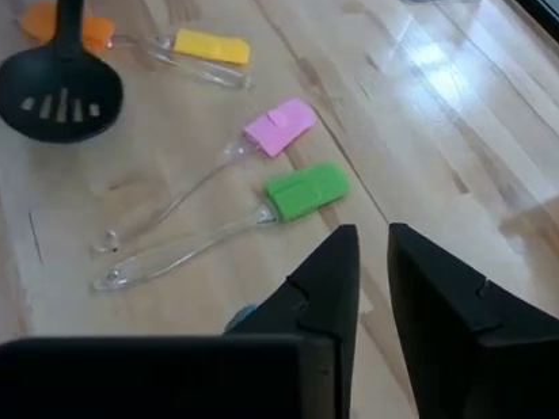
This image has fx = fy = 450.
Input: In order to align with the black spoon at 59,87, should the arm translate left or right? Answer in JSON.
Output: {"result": "left"}
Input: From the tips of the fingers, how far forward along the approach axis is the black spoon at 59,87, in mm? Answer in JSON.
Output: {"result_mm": 177}
